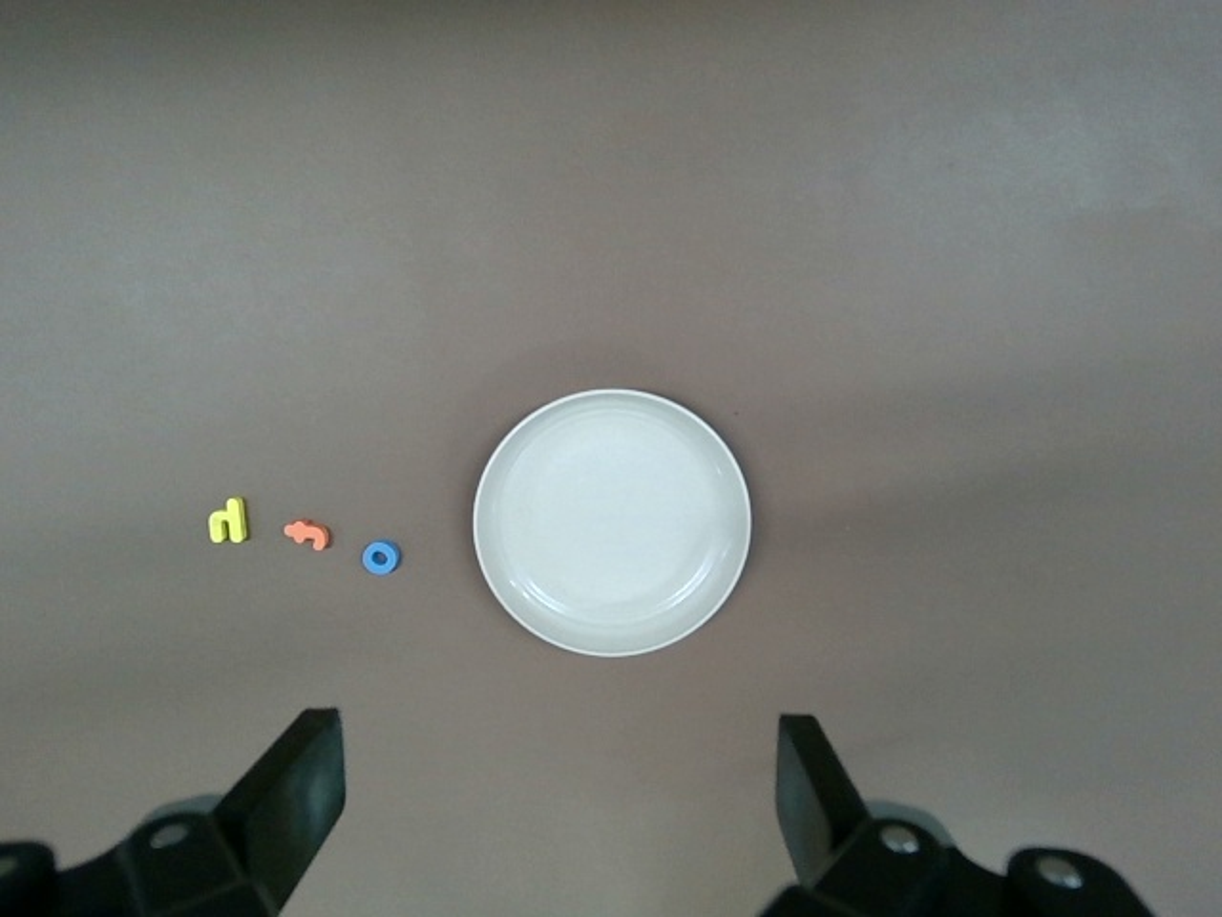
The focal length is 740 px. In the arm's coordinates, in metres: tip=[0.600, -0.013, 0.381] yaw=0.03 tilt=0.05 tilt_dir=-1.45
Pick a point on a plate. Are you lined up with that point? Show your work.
Plate: at (613, 505)
Spot straight below the gripper: (593, 455)
Error right in the image ~ 0.015 m
Error up in the image ~ -0.037 m
Image right, in the arm's axes = (cos(yaw), sin(yaw)) = (cos(0.03), sin(0.03)) = (1.000, 0.030)
Image up, in the arm's axes = (-sin(yaw), cos(yaw)) = (-0.030, 1.000)
Move = error right * image right + error up * image up = 0.015 * (1.000, 0.030) + (-0.037) * (-0.030, 1.000) = (0.016, -0.037) m
New position = tip + move = (0.600, -0.013) + (0.016, -0.037) = (0.616, -0.050) m
Distance to move = sqrt(0.016**2 + (-0.037)**2) = 0.040 m
Lined up (within 0.02 m)? 0.040 >= 0.02, so no
